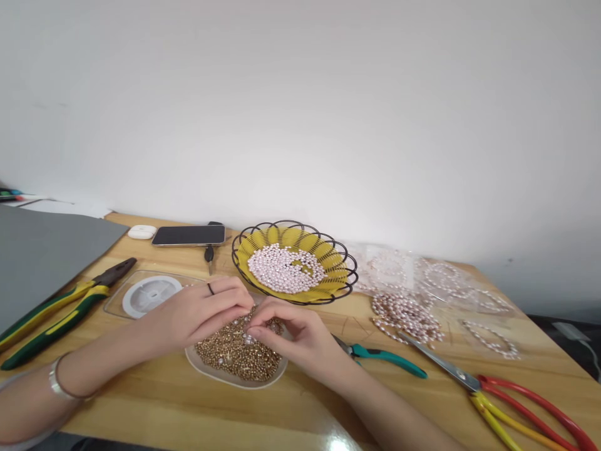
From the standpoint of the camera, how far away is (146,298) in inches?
9.52

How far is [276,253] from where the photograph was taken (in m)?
0.39

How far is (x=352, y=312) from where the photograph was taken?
353 mm

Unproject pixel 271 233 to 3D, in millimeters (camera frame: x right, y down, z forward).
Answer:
(-62, 22, 413)

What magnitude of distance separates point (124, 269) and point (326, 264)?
0.36 metres

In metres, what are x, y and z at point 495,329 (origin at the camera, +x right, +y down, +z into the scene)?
(0.310, 0.230, 0.420)

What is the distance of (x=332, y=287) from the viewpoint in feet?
1.13

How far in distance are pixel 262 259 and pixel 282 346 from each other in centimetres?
19.1

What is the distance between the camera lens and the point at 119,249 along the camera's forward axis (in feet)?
1.00

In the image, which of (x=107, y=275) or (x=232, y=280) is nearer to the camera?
(x=232, y=280)

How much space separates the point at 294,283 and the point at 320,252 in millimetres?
108

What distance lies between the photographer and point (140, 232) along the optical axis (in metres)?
0.33

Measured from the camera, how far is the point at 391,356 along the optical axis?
30.1cm

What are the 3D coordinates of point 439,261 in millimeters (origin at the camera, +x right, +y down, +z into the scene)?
(303, 109, 546)

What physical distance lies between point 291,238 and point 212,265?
0.18m

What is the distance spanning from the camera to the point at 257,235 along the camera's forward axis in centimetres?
38.7

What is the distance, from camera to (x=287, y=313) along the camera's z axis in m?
0.22

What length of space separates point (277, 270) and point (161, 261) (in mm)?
216

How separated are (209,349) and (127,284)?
0.579 feet
